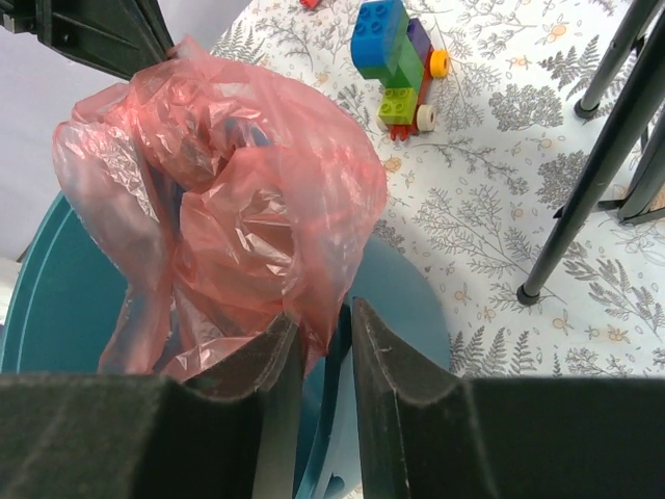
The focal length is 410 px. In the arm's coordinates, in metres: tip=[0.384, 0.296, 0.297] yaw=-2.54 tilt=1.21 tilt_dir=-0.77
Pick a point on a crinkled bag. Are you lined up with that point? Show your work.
Crinkled bag: at (149, 156)
Spot straight below the gripper: (329, 306)
Error right in the picture ≈ -0.066 m
Error up in the picture ≈ 0.061 m
Picture right, in the arm's axes = (cos(yaw), sin(yaw)) = (cos(-2.54), sin(-2.54)) = (-0.824, -0.566)
Picture up, in the arm's axes = (-sin(yaw), cos(yaw)) = (0.566, -0.824)
Move = error right · picture right + error up · picture up = -0.066 · (-0.824, -0.566) + 0.061 · (0.566, -0.824) = (0.089, -0.013) m
New position = tip + move = (0.384, 0.296) + (0.089, -0.013) = (0.473, 0.283) m
Length of the move = √(0.089² + (-0.013)²) = 0.090 m
Lined up (within 0.02 m)? 0.090 ≥ 0.02, so no
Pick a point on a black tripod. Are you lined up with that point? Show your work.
Black tripod: at (638, 103)
Spot straight below the gripper: (329, 306)
Error right in the picture ≈ 0.113 m
Error up in the picture ≈ 0.079 m
Picture right, in the arm's axes = (cos(yaw), sin(yaw)) = (cos(-2.54), sin(-2.54)) = (-0.824, -0.566)
Picture up, in the arm's axes = (-sin(yaw), cos(yaw)) = (0.566, -0.824)
Move = error right · picture right + error up · picture up = 0.113 · (-0.824, -0.566) + 0.079 · (0.566, -0.824) = (-0.048, -0.129) m
New position = tip + move = (0.384, 0.296) + (-0.048, -0.129) = (0.336, 0.167) m
Length of the move = √((-0.048)² + (-0.129)²) = 0.138 m
Lined up (within 0.02 m)? 0.138 ≥ 0.02, so no
